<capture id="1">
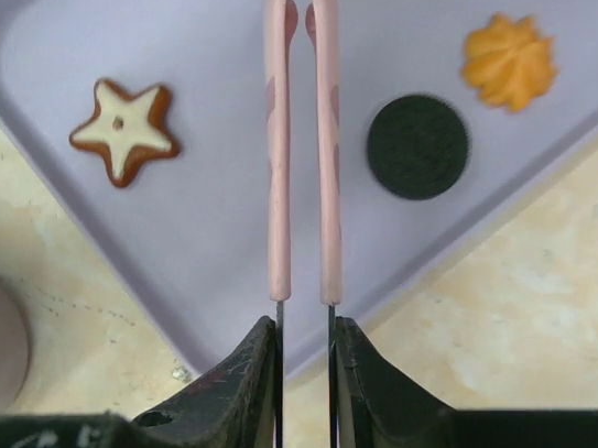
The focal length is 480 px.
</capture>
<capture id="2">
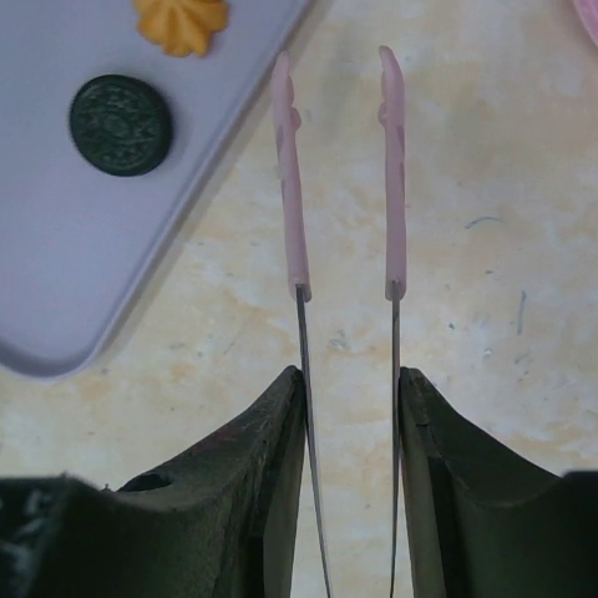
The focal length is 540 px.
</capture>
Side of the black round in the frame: left.
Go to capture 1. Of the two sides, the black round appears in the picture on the right.
